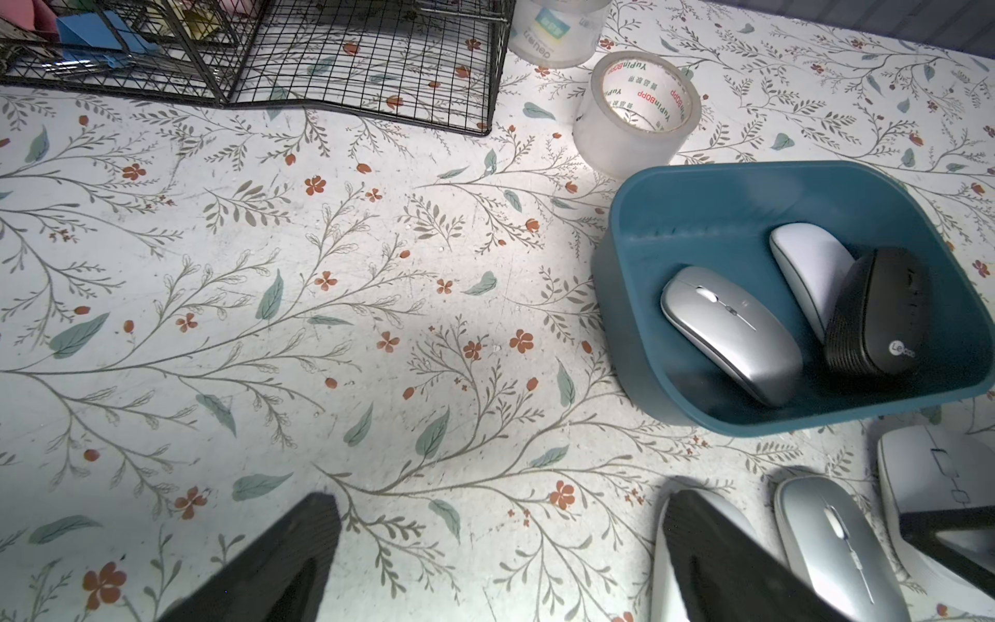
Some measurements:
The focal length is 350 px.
1. How far does the hand have to reach forward to get level with the white mouse at (813, 260), in m? Digits only.
0.202
2. Gripper-to-tape roll at (640, 107) alignment offset, please. Use m. Digits only. Use signs: + is right and up.
0.138, 0.100
3. How far sideways must you move the gripper to be aligned with the white mouse at (813, 260), in m? Digits only. Positive means right.
0.253
4. In gripper-forward terms, how far away is the tape roll at (640, 107) from the tips, in m? Digits only.
0.318
